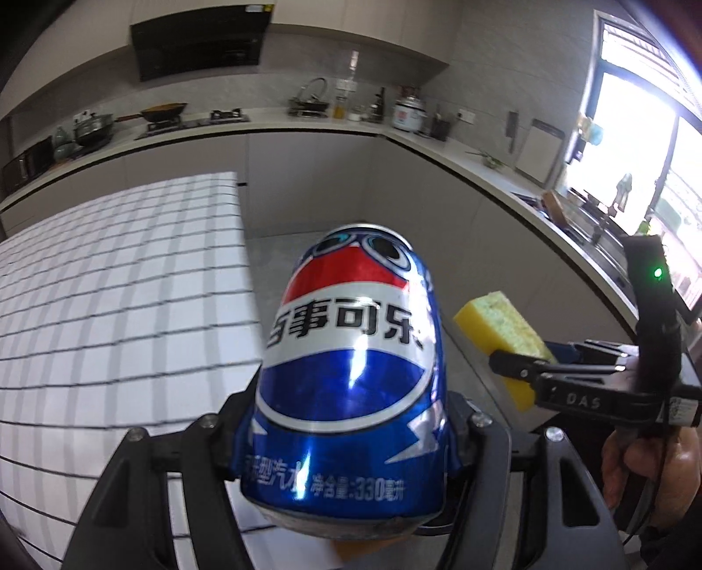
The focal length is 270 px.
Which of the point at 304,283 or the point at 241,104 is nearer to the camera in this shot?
the point at 304,283

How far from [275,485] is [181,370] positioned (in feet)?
0.486

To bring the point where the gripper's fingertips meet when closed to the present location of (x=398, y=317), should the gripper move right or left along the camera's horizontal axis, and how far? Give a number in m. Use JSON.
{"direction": "right", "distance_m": 0.018}

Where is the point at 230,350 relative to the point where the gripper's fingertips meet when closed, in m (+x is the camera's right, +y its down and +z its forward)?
(-0.085, 0.004, 0.058)

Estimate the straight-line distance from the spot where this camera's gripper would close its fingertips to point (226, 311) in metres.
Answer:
0.133

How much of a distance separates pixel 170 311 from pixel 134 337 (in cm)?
4.2

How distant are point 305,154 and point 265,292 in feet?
2.898

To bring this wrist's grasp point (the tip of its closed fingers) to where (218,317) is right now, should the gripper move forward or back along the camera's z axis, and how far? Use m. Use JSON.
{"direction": "forward", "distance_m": 0.078}

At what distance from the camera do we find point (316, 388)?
72 millimetres

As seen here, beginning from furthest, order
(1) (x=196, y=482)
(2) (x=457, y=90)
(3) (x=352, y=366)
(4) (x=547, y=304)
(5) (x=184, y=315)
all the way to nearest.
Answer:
(2) (x=457, y=90) > (4) (x=547, y=304) > (5) (x=184, y=315) > (3) (x=352, y=366) > (1) (x=196, y=482)

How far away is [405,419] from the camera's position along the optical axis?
68 mm

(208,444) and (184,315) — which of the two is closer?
(208,444)

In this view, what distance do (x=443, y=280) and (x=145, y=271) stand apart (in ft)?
4.440

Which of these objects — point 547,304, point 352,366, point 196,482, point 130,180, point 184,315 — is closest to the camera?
point 196,482

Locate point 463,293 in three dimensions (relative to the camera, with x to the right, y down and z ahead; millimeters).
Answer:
(597, -28, 1236)

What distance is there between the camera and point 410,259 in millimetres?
109

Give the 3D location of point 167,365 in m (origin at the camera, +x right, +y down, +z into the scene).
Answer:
(-0.132, 0.050, 0.167)

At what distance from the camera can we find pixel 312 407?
69mm

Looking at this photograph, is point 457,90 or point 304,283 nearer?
point 304,283

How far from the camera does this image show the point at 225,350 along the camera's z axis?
18.8 centimetres

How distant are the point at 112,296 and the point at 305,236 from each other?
1752 millimetres

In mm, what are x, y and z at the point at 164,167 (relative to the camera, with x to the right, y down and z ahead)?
(-1031, -758, 1154)

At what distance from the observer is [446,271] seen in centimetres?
132.3

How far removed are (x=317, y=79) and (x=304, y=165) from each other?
737 mm

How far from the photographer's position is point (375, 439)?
63mm

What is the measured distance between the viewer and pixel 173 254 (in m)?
0.256

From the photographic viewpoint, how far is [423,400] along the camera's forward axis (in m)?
0.074
